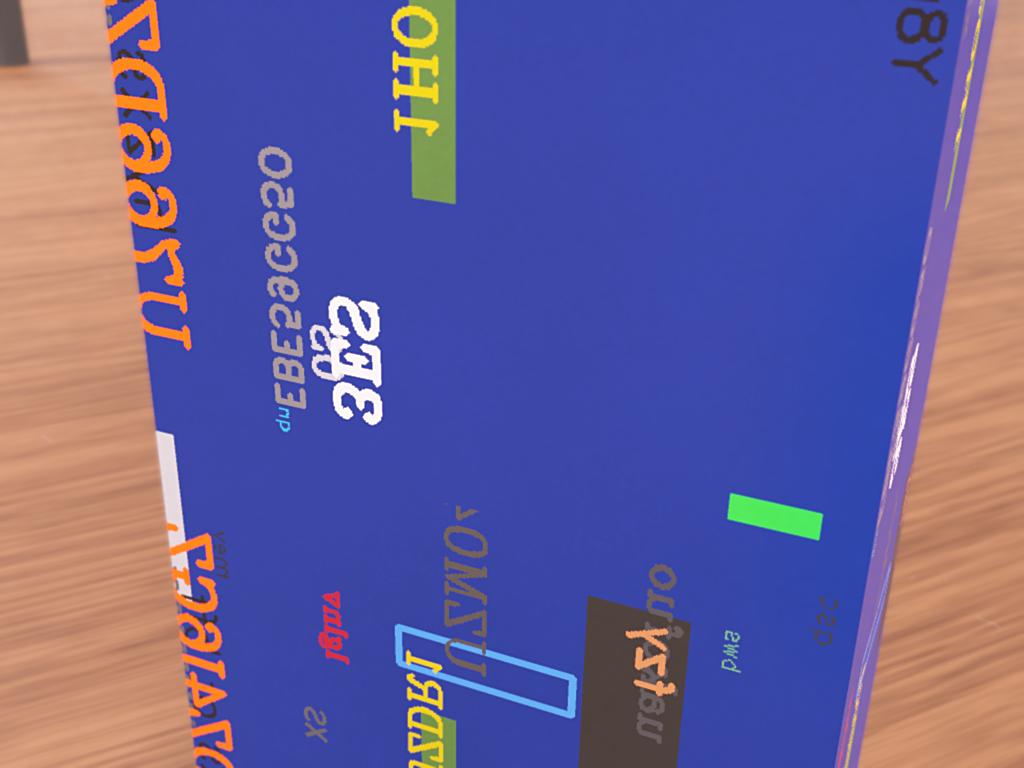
If you stretched a string from point (222, 322) straight to point (566, 236), how long would it be? 4.9 centimetres
What's the distance to point (43, 248) from the camera position? 52.0 centimetres
How far does point (158, 656) lie from the point of view of this shot? 27.7 centimetres
Farther one, point (566, 236) or point (159, 572)? point (159, 572)
What distance is point (222, 322) from the camera at? 15.2 centimetres
Find the depth of point (466, 347). 13.9 centimetres
How far is it from point (43, 248) over to point (609, 535)? 43.9 centimetres
